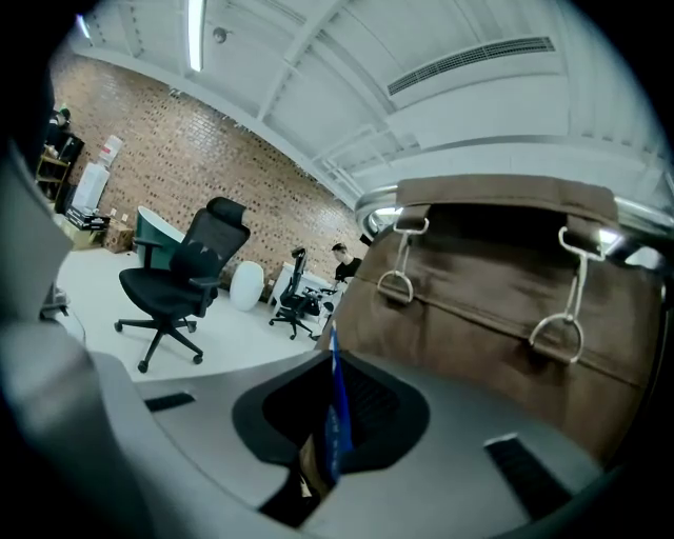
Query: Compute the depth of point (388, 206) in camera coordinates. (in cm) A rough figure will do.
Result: 15 cm
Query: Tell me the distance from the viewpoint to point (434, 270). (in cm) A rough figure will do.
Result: 10 cm
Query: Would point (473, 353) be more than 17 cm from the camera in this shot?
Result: no
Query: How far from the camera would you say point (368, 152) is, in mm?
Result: 2012 mm
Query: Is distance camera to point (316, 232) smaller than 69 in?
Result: no
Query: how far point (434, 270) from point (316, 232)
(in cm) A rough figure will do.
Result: 301 cm
